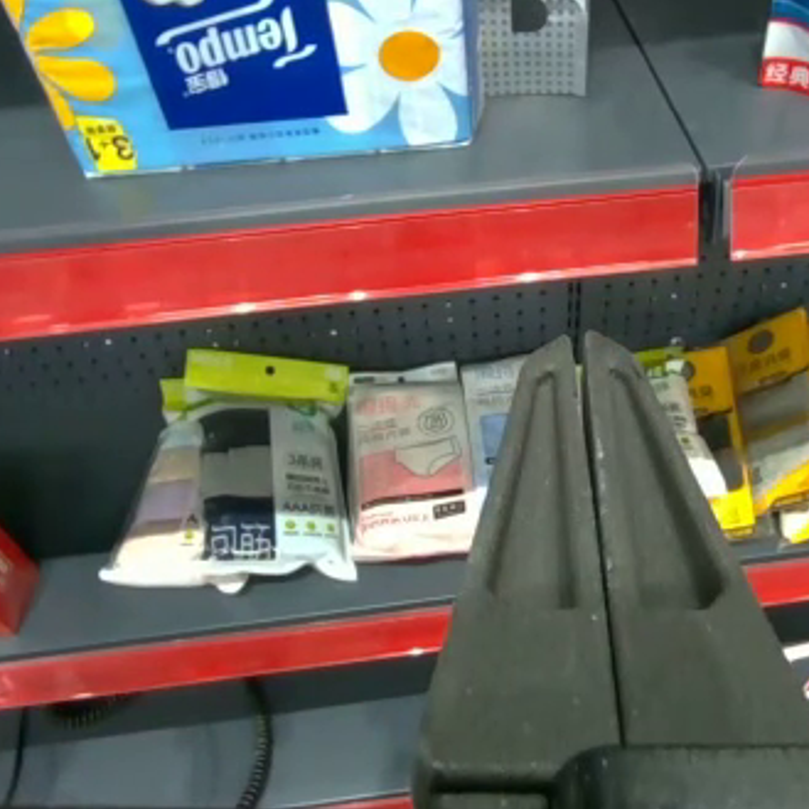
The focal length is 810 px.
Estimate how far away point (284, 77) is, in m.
0.387
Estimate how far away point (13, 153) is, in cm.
42.7
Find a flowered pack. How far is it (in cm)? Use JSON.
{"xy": [212, 55], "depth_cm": 37.4}
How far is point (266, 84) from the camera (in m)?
0.389
